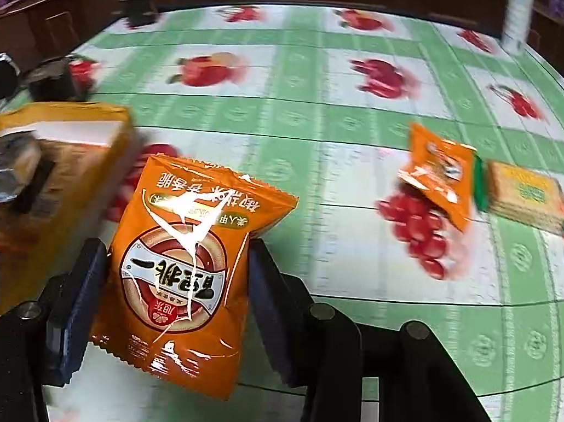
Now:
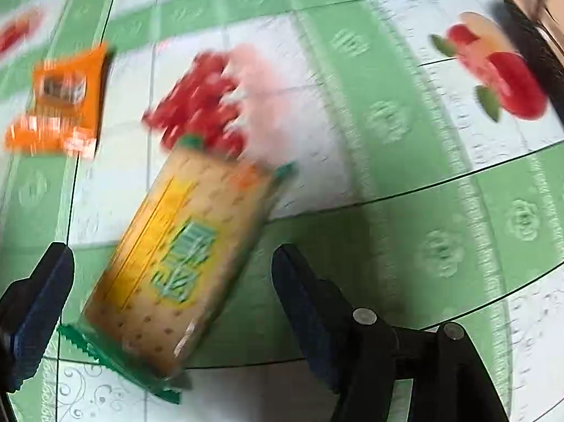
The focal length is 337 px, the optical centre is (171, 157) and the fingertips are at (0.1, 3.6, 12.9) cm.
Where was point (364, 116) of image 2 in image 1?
[509, 251]
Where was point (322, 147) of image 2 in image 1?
[487, 265]
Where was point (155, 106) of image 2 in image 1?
[384, 202]
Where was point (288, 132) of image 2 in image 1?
[471, 249]
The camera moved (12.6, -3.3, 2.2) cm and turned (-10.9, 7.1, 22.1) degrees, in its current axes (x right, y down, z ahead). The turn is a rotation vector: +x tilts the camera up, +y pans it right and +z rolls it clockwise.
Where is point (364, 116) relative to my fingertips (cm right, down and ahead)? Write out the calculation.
Match in image 1: (509, 251)
Lens distortion: too large to triangulate
Estimated depth ≈ 14.4 cm
Right of the camera ≈ 9.4 cm
Down from the camera ≈ -2.0 cm
Offset = (right, down, depth) − fingertips = (9.4, -2.0, 14.4) − (0.1, 3.6, 12.9) = (9.3, -5.6, 1.5) cm
If I closed now, would that point be between the fingertips? no
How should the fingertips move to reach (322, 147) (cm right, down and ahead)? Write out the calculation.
Match in image 1: (487, 265)
Lens distortion: too large to triangulate
Estimated depth ≈ 14.4 cm
Right of the camera ≈ 7.0 cm
Down from the camera ≈ -0.5 cm
Offset = (right, down, depth) − fingertips = (7.0, -0.5, 14.4) − (0.1, 3.6, 12.9) = (6.9, -4.1, 1.5) cm
If I closed now, would that point be between the fingertips? no
